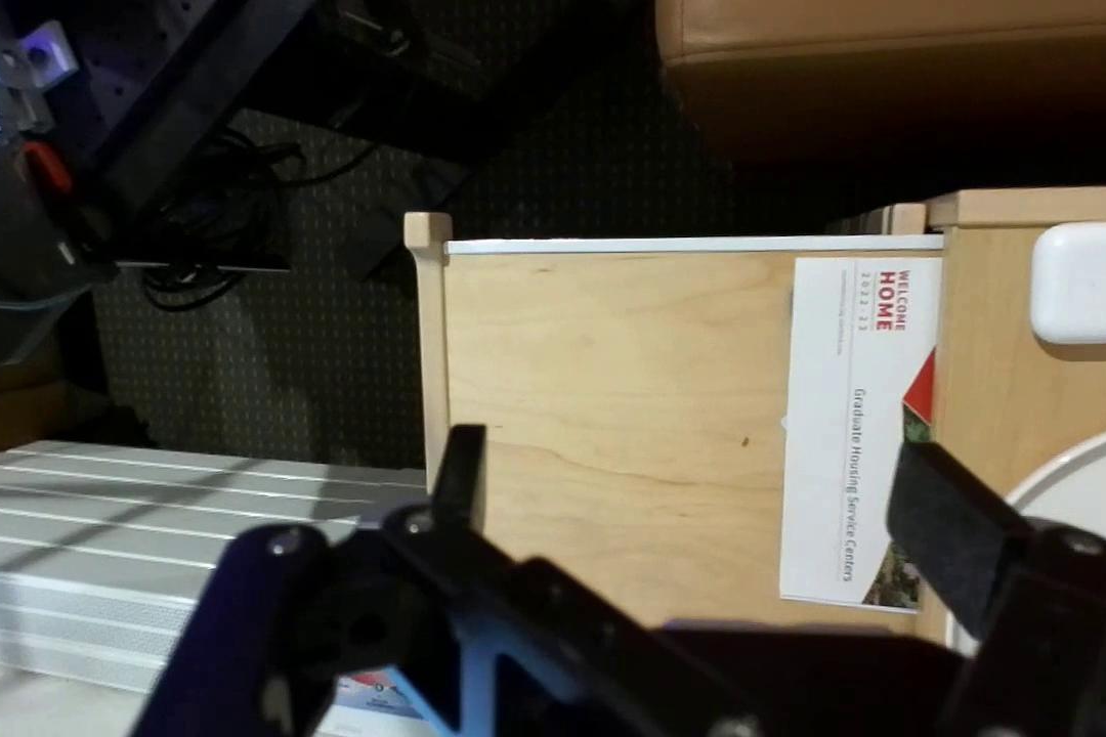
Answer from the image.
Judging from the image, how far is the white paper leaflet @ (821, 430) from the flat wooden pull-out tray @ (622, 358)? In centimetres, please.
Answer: 13 cm.
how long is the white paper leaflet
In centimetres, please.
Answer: 22 cm.
